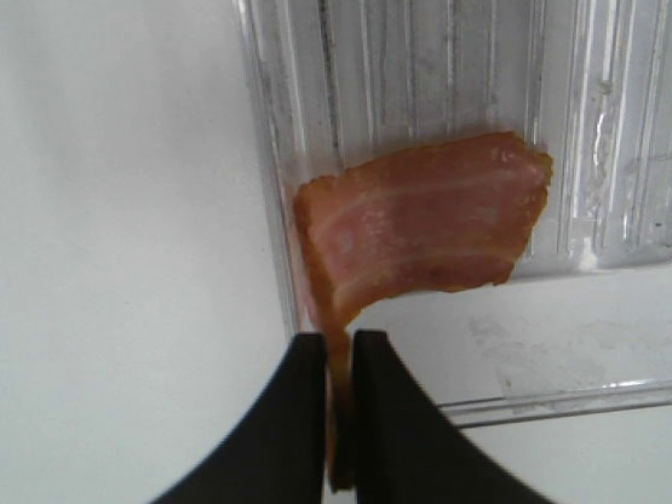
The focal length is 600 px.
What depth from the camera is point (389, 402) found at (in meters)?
0.090

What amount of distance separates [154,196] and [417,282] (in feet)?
0.267

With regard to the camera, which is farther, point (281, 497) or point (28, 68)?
point (28, 68)

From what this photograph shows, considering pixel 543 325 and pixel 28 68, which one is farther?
pixel 543 325

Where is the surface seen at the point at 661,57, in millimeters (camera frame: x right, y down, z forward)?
(89, -53, 162)

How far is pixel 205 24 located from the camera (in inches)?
5.93

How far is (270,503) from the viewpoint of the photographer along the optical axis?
6.6 cm

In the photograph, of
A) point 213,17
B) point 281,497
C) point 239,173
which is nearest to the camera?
point 281,497

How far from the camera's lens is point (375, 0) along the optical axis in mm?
151

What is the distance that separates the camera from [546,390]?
0.503 ft

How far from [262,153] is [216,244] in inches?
1.28

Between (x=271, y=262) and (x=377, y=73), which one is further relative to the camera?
(x=271, y=262)

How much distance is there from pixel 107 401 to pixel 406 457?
15.7cm

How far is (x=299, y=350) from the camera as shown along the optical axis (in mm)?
108

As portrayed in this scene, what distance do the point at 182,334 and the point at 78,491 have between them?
79mm

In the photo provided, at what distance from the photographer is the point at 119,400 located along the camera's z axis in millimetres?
206

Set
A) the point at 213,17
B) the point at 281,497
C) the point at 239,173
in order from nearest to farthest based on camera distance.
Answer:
the point at 281,497, the point at 213,17, the point at 239,173

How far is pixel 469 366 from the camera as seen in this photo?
0.162m

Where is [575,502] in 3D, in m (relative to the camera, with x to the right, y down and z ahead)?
(0.094, 0.097, 0.242)

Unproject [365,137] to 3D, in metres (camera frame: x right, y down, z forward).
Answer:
(0.008, -0.032, 0.167)

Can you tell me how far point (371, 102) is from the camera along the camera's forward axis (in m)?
0.163

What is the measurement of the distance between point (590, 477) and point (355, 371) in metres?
0.174
